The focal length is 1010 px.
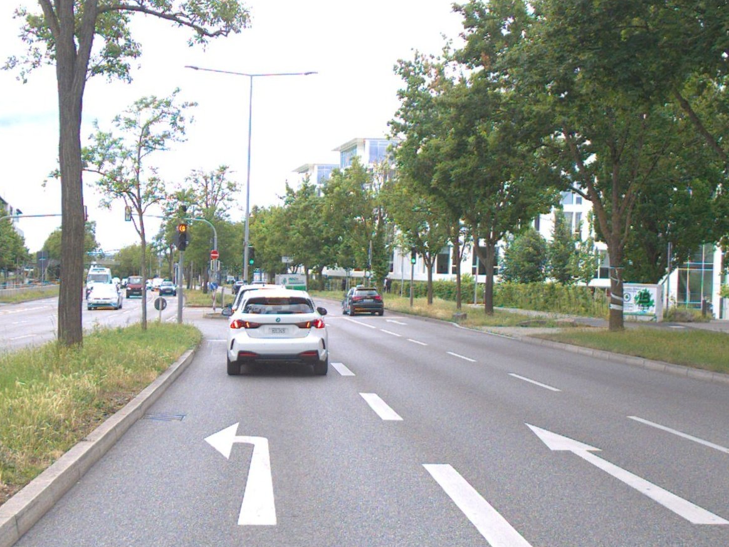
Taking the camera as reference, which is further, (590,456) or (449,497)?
(590,456)

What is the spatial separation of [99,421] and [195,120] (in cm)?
1813

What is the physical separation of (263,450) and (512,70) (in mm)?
11474

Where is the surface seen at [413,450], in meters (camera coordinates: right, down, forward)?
(0.46, 1.59, 9.59)

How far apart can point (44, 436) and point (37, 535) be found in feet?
8.51

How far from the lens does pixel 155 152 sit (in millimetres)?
27133

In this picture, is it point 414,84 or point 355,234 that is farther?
point 355,234

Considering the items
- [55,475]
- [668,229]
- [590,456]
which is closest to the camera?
[55,475]

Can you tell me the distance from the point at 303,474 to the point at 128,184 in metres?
19.4

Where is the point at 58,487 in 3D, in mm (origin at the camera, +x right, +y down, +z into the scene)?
(-2160, 1439, 7013)

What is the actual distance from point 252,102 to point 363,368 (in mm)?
32341

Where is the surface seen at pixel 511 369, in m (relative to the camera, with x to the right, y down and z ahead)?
(2.74, 1.72, 19.13)

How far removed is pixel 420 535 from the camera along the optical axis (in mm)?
6340

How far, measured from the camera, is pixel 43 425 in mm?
8900

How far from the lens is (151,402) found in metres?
12.6

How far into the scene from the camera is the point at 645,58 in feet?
61.2

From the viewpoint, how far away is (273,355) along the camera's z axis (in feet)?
56.3

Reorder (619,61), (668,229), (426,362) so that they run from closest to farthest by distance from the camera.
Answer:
(619,61) → (426,362) → (668,229)

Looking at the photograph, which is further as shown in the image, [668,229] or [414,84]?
[668,229]

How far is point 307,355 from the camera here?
1745cm

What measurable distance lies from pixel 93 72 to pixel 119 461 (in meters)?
10.8

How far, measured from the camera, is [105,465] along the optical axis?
858 cm

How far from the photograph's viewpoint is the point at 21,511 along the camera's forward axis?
621cm
